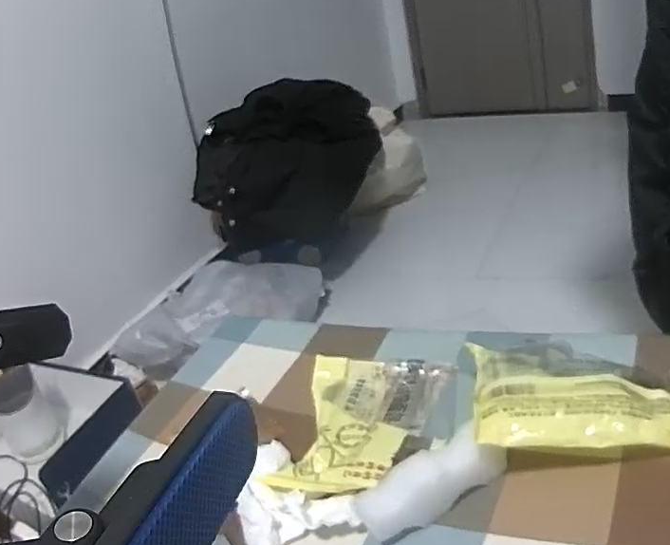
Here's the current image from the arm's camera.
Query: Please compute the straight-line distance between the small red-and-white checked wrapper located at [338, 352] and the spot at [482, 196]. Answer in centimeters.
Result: I don't see the small red-and-white checked wrapper anywhere in the frame.
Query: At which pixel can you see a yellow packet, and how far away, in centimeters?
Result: [585, 404], 29 cm
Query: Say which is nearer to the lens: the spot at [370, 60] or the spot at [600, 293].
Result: the spot at [600, 293]
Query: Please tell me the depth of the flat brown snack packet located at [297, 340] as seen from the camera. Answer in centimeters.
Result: I can't spot any flat brown snack packet.
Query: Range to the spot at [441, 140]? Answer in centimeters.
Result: 236 cm
